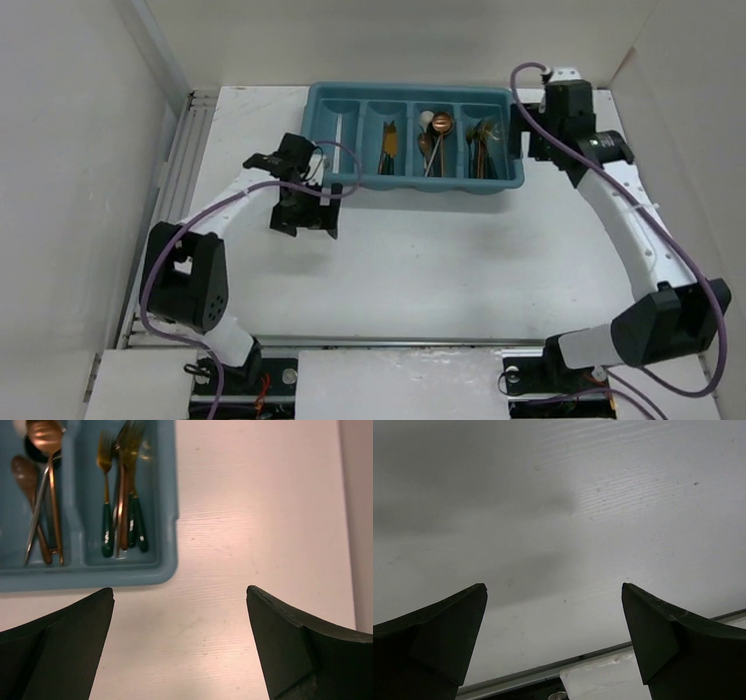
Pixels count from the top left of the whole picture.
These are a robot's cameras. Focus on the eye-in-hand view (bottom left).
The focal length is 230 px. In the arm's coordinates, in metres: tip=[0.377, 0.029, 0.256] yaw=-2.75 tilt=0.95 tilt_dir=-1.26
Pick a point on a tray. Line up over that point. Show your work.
Tray: at (166, 569)
Spot straight below the gripper: (171, 583)
Offset right in the picture ≈ -0.008 m
Offset up in the picture ≈ 0.021 m
Picture right, in the arm's axes = (cos(yaw), sin(yaw)) = (cos(-2.75), sin(-2.75)) = (-0.924, -0.382)
Picture up, in the arm's axes = (-sin(yaw), cos(yaw)) = (0.382, -0.924)
Move = offset right * picture right + offset up * picture up = -0.008 * (-0.924, -0.382) + 0.021 * (0.382, -0.924) = (0.015, -0.016) m
New position = tip + move = (0.377, 0.029) + (0.015, -0.016) = (0.392, 0.013) m
Distance to move = sqrt(0.015^2 + (-0.016)^2) = 0.022 m
Already lined up (within 0.02 m)? 0.022 >= 0.02, so no
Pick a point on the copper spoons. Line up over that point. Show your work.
Copper spoons: at (52, 490)
Spot straight below the gripper: (171, 583)
Offset right in the picture ≈ -0.171 m
Offset up in the picture ≈ 0.138 m
Picture right, in the arm's axes = (cos(yaw), sin(yaw)) = (cos(-2.75), sin(-2.75)) = (-0.924, -0.382)
Picture up, in the arm's axes = (-sin(yaw), cos(yaw)) = (0.382, -0.924)
Move = offset right * picture right + offset up * picture up = -0.171 * (-0.924, -0.382) + 0.138 * (0.382, -0.924) = (0.211, -0.062) m
New position = tip + move = (0.377, 0.029) + (0.211, -0.062) = (0.588, -0.033) m
Distance to move = sqrt(0.211^2 + (-0.062)^2) = 0.220 m
Already lined up (within 0.02 m)? 0.220 >= 0.02, so no
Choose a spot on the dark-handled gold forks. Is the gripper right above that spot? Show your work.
Dark-handled gold forks: at (107, 531)
Spot straight below the gripper: (171, 583)
Offset right in the picture ≈ -0.097 m
Offset up in the picture ≈ 0.082 m
Picture right, in the arm's axes = (cos(yaw), sin(yaw)) = (cos(-2.75), sin(-2.75)) = (-0.924, -0.382)
Picture up, in the arm's axes = (-sin(yaw), cos(yaw)) = (0.382, -0.924)
Move = offset right * picture right + offset up * picture up = -0.097 * (-0.924, -0.382) + 0.082 * (0.382, -0.924) = (0.121, -0.039) m
New position = tip + move = (0.377, 0.029) + (0.121, -0.039) = (0.498, -0.010) m
Distance to move = sqrt(0.121^2 + (-0.039)^2) = 0.127 m
Lined up (within 0.02 m)? 0.127 >= 0.02, so no
